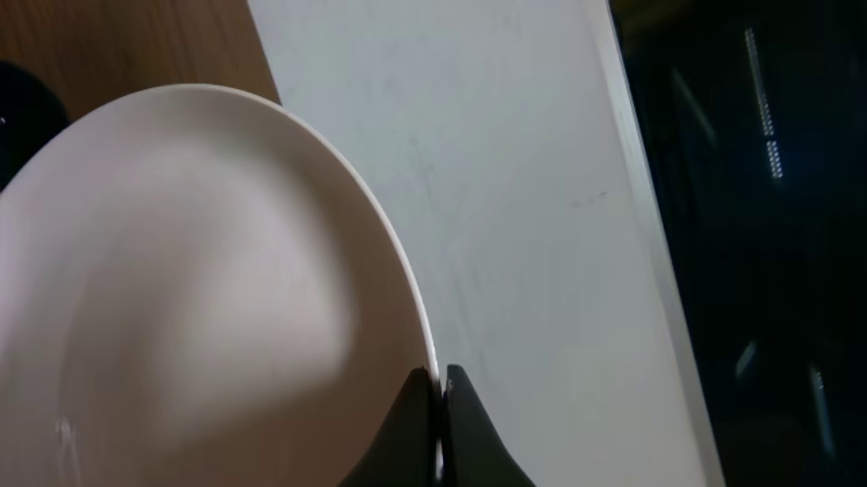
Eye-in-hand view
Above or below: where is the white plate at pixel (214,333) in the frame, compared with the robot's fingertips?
Above.
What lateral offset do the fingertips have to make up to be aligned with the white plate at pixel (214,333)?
Left: 3in.
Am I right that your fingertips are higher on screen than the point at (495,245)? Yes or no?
No.
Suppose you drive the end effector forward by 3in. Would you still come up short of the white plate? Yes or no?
No.
